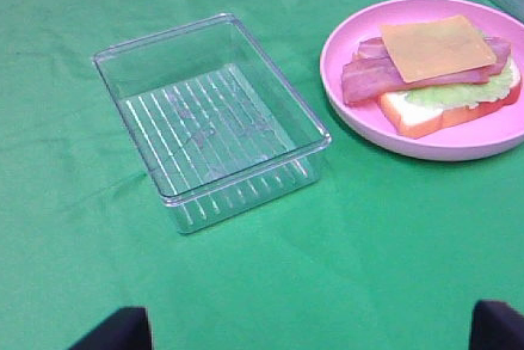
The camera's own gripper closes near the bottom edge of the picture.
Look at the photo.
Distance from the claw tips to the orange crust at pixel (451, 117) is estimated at 41cm.
